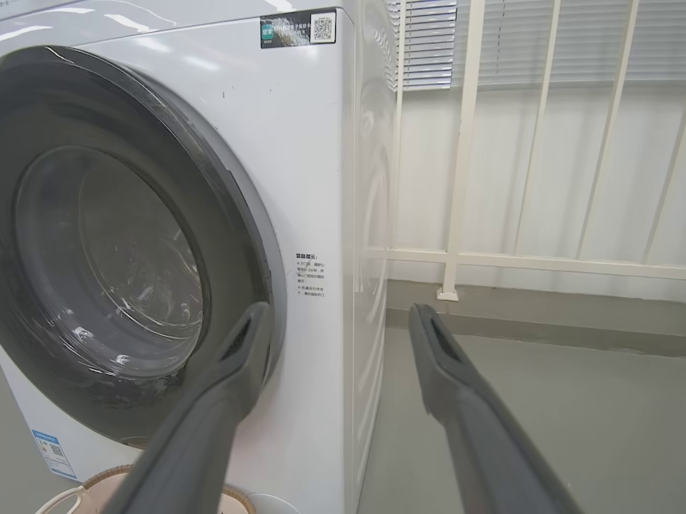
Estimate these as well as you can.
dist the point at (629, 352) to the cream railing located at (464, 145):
79 cm
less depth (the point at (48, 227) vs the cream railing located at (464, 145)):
the point at (48, 227)
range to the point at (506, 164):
119 cm
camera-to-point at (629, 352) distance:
104 cm
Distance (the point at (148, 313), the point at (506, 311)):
106 cm
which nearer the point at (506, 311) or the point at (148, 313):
the point at (148, 313)
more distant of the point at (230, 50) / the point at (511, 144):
the point at (511, 144)
